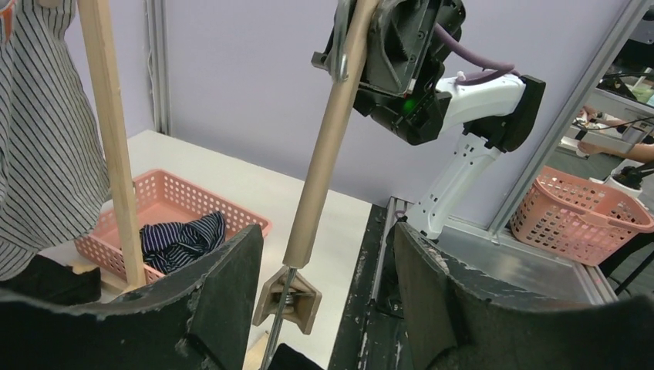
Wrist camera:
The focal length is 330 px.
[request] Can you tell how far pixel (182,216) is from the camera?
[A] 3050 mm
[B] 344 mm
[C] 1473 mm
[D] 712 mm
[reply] D
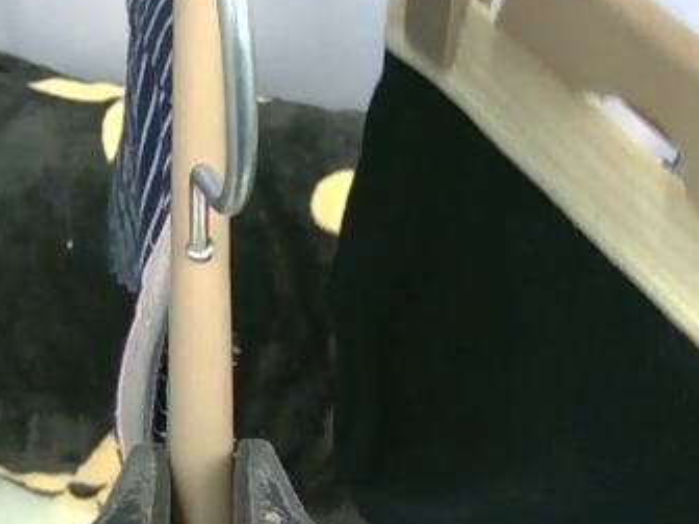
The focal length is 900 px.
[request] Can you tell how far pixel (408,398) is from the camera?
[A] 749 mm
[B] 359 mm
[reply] B
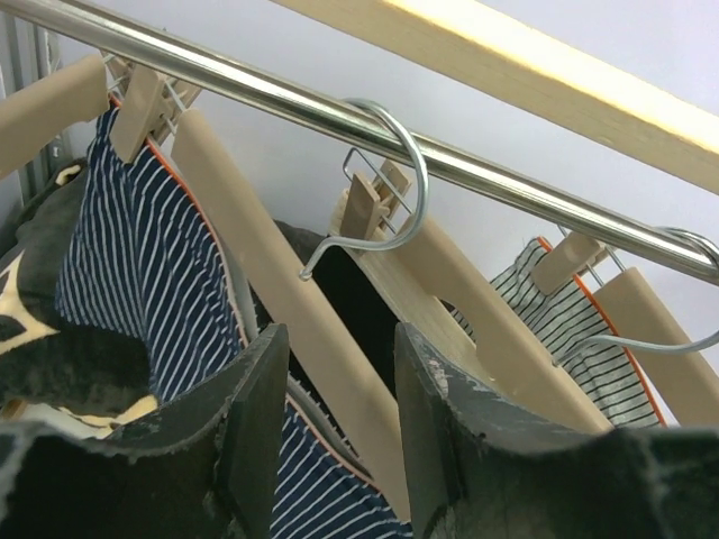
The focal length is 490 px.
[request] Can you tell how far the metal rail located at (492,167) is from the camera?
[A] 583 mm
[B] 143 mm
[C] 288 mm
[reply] B
